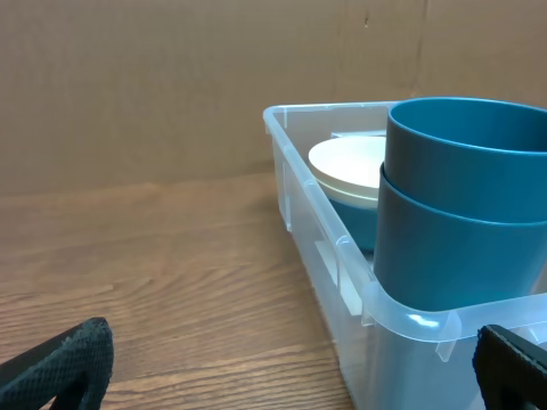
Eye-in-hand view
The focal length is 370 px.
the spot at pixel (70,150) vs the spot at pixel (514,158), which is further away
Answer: The spot at pixel (70,150).
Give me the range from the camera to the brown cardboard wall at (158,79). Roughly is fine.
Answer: About 0.54 m.
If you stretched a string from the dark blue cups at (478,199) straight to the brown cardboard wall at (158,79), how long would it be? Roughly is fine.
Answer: About 0.50 m.
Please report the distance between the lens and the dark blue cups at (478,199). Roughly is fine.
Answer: About 0.14 m.
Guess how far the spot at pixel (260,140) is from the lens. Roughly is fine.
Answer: About 0.61 m.
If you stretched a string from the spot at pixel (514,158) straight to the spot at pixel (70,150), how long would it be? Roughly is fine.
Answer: About 0.58 m.
